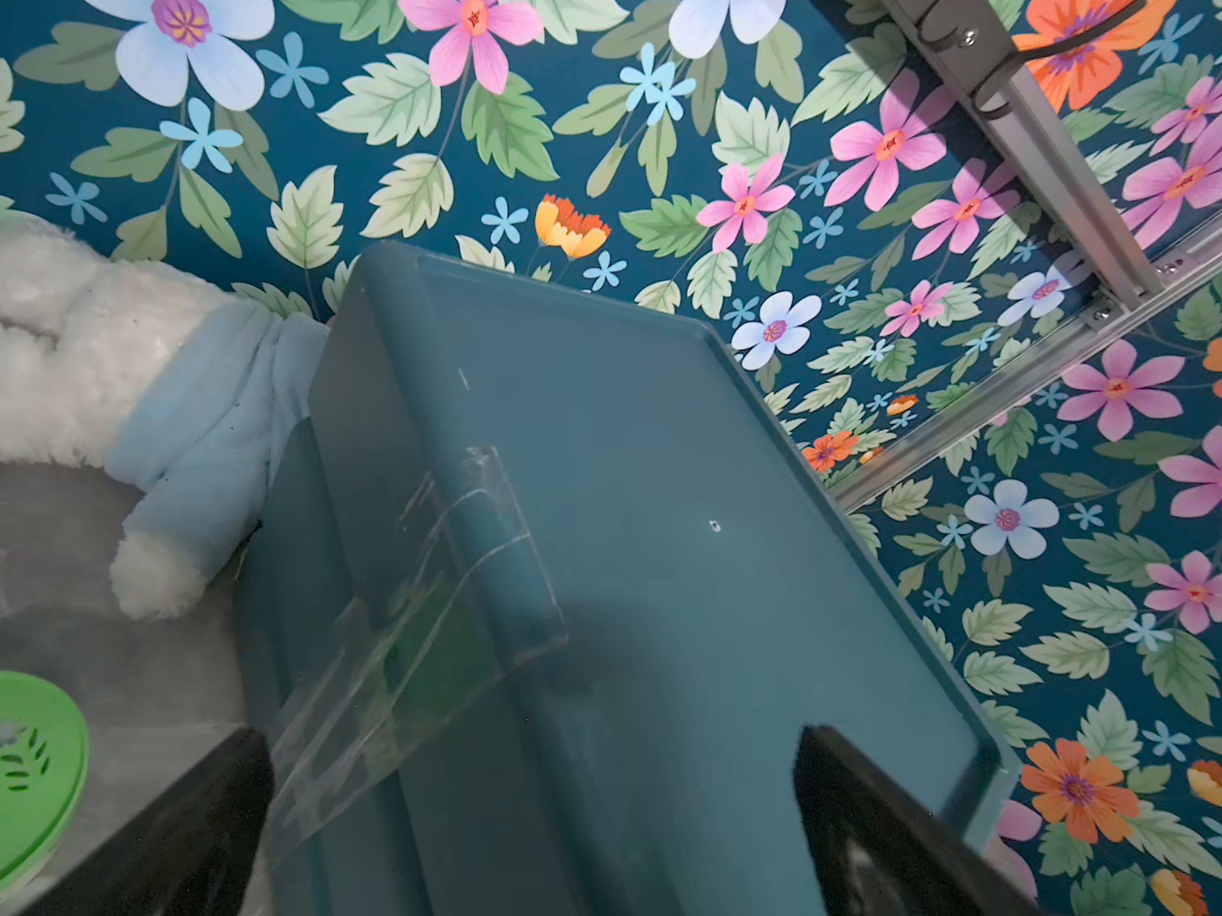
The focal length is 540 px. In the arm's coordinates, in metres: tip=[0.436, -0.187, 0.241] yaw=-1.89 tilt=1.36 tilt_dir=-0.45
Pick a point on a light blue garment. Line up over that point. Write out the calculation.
Light blue garment: at (199, 445)
Spot straight below the gripper: (509, 778)
Error right in the picture ≈ -0.102 m
Error up in the picture ≈ 0.154 m
Picture right, in the arm's axes = (cos(yaw), sin(yaw)) = (cos(-1.89), sin(-1.89)) = (-0.314, -0.949)
Picture up, in the arm's axes = (-sin(yaw), cos(yaw)) = (0.949, -0.314)
Move = error right × picture right + error up × picture up = -0.102 × (-0.314, -0.949) + 0.154 × (0.949, -0.314) = (0.178, 0.048) m
Target = tip + move = (0.436, -0.187) + (0.178, 0.048) = (0.614, -0.139) m
Length of the move = √(0.178² + 0.048²) = 0.184 m
Already lined up (within 0.02 m)? 0.184 ≥ 0.02, so no
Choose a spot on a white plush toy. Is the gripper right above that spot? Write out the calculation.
White plush toy: at (140, 374)
Spot straight below the gripper: (509, 778)
Error right in the picture ≈ -0.139 m
Error up in the picture ≈ 0.174 m
Picture right, in the arm's axes = (cos(yaw), sin(yaw)) = (cos(-1.89), sin(-1.89)) = (-0.314, -0.949)
Picture up, in the arm's axes = (-sin(yaw), cos(yaw)) = (0.949, -0.314)
Move = error right × picture right + error up × picture up = -0.139 × (-0.314, -0.949) + 0.174 × (0.949, -0.314) = (0.209, 0.077) m
Target = tip + move = (0.436, -0.187) + (0.209, 0.077) = (0.645, -0.110) m
Length of the move = √(0.209² + 0.077²) = 0.223 m
Lined up (within 0.02 m)? 0.223 ≥ 0.02, so no
